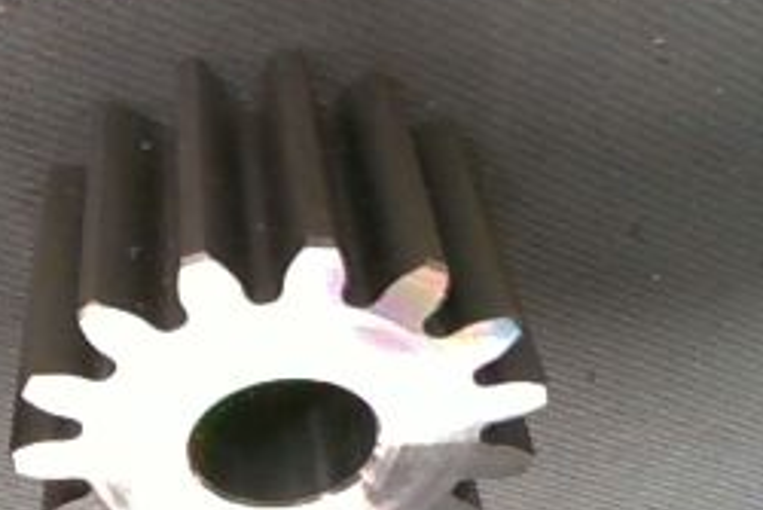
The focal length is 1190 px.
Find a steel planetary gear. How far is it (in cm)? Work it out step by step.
Position in the image: (282, 367)
Opposite edges: (25, 326), (520, 326)
Apparent size = 520 − 25 = 495 px
Real size ≈ 3.6 cm
Depth = focal length × real size / apparent size = 1190 × 3.6 / 495 = 8.7 cm
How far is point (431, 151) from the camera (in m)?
0.103
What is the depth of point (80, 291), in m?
0.082
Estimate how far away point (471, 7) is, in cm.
9.9
